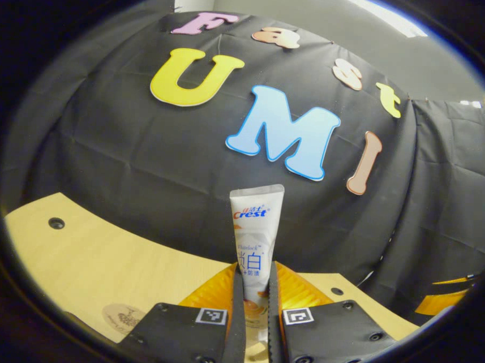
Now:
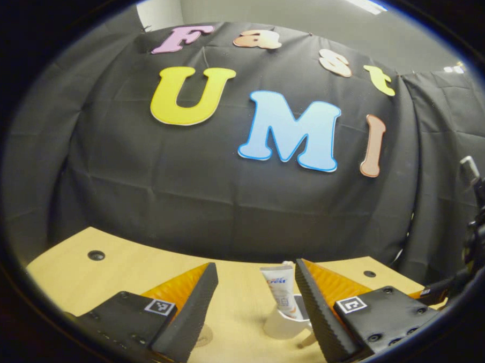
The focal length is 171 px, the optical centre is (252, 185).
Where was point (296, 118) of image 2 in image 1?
[292, 120]
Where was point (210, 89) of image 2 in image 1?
[214, 75]
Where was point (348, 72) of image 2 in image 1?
[358, 86]
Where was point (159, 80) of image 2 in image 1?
[168, 58]
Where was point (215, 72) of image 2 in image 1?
[224, 60]
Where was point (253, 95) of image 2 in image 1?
[255, 88]
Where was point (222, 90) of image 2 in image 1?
[226, 78]
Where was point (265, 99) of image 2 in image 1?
[266, 95]
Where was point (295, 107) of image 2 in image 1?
[294, 108]
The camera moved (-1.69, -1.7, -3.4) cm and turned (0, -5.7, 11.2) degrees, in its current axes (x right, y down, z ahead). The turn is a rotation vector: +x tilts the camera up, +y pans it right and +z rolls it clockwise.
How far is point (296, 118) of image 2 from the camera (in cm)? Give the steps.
In image 1: (292, 120)
Lens distortion: too large to triangulate
Estimated depth ≈ 68.5 cm
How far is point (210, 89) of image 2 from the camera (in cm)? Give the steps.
In image 1: (214, 75)
Lens distortion: too large to triangulate
Estimated depth ≈ 63.7 cm
